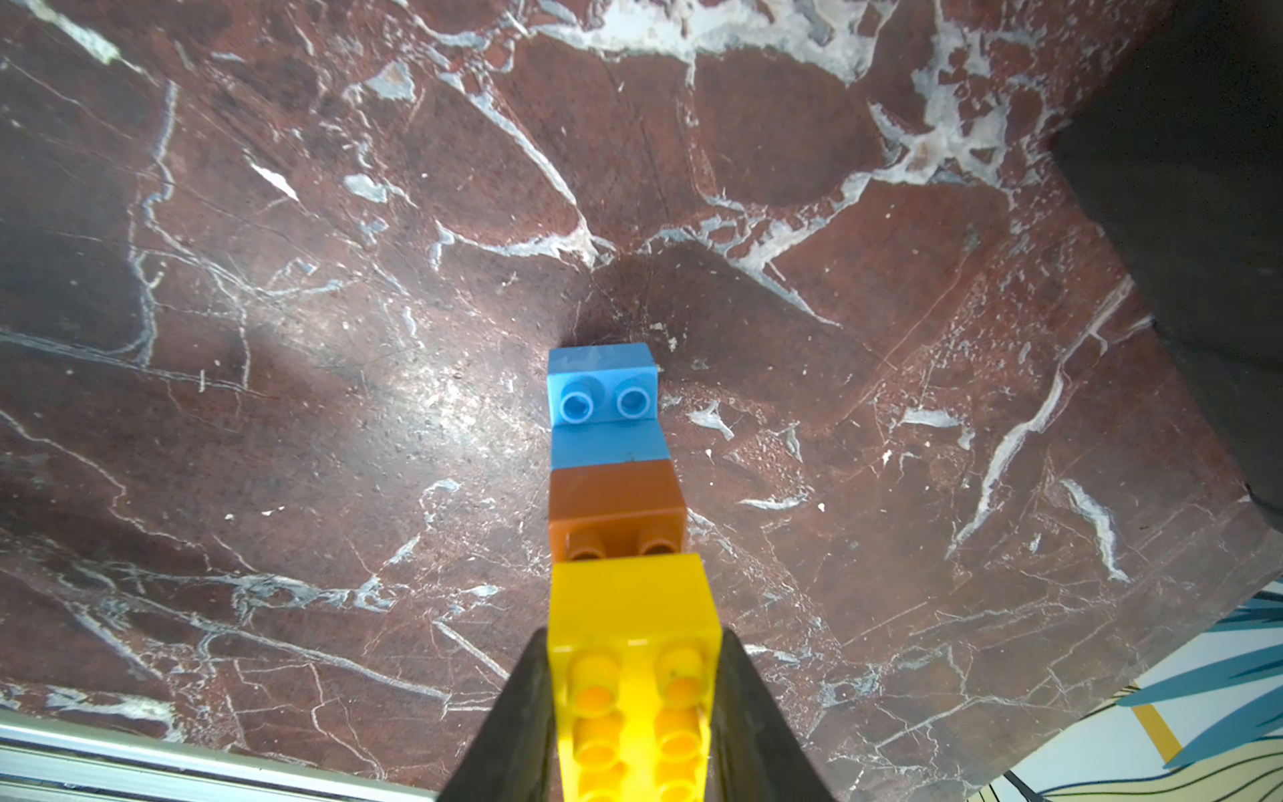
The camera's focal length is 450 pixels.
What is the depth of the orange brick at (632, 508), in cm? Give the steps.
Real span ≈ 3.1 cm
Edge pixels: (549, 515), (684, 504)
Apparent span = √((684 − 549)² + (515 − 504)²) = 135 px
Distance = focal length × real span / apparent span = 450 × 3.1 / 135 = 10.3 cm
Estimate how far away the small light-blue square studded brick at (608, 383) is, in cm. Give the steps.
Real span ≈ 3.1 cm
Edge pixels: (548, 389), (657, 379)
Apparent span = √((657 − 548)² + (389 − 379)²) = 109 px
Distance = focal length × real span / apparent span = 450 × 3.1 / 109 = 12.8 cm
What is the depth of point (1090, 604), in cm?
31.3
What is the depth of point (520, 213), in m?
0.16
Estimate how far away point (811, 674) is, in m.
0.30
